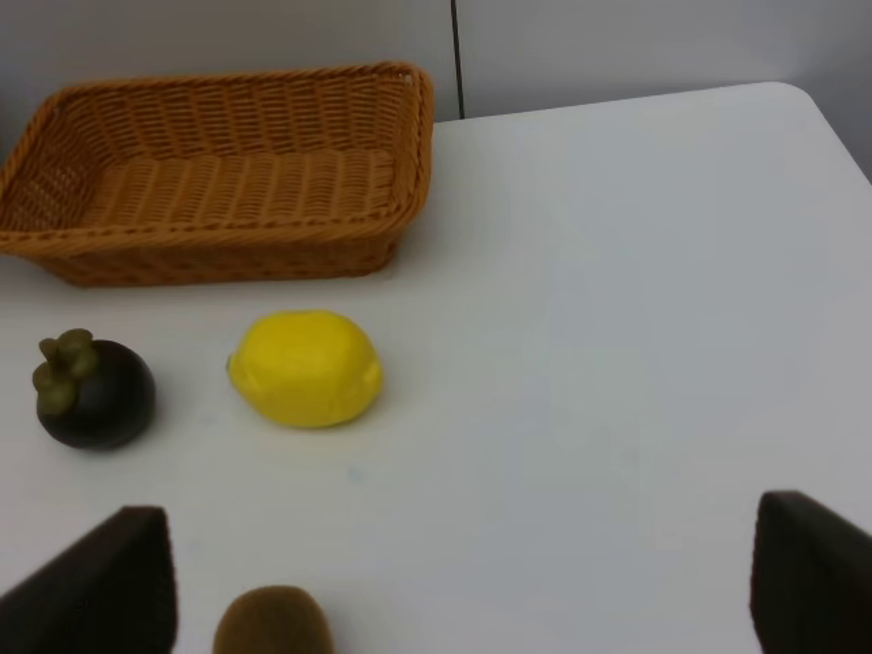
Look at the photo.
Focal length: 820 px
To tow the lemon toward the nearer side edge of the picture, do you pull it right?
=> No.
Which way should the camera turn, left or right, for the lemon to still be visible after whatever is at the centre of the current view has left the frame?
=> Left.
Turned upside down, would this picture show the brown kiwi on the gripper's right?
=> Yes.
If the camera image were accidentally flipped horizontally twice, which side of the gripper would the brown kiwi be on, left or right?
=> Left.
